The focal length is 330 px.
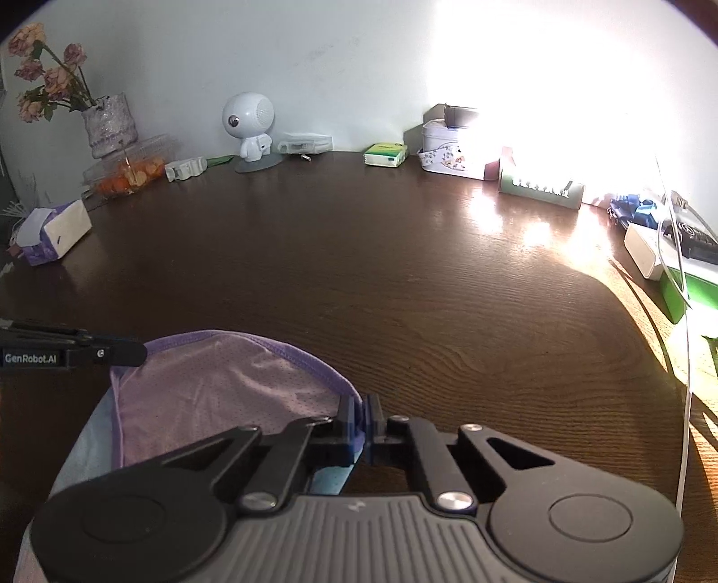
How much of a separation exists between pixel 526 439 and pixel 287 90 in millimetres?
584

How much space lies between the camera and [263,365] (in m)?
0.20

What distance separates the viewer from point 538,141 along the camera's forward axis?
1.176ft

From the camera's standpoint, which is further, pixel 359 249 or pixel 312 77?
pixel 312 77

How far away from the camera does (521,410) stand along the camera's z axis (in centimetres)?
16.1

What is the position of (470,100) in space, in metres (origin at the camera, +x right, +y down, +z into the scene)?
(0.155, -0.315, 0.367)

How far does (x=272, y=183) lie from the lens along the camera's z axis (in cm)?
41.8

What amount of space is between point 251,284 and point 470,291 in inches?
6.62

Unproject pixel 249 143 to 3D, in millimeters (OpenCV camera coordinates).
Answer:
(-171, -290, 453)

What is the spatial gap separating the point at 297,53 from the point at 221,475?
0.58 meters

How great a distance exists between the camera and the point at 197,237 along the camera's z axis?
33.2 centimetres

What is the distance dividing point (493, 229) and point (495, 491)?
0.28 meters

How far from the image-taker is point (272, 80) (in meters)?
0.44

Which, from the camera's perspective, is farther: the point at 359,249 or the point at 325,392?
the point at 359,249

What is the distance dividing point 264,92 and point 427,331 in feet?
1.74

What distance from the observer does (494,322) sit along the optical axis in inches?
8.15

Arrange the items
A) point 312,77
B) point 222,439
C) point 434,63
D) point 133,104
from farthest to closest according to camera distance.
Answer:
point 133,104, point 312,77, point 434,63, point 222,439

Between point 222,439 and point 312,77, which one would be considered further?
point 312,77

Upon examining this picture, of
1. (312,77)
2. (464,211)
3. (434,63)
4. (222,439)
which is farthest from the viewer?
(312,77)

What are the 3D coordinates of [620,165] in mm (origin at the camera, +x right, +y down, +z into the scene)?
(365, -225, 316)

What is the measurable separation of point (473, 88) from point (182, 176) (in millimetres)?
503

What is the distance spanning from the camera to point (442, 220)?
11.95 inches

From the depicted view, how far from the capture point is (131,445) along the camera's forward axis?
0.529 ft
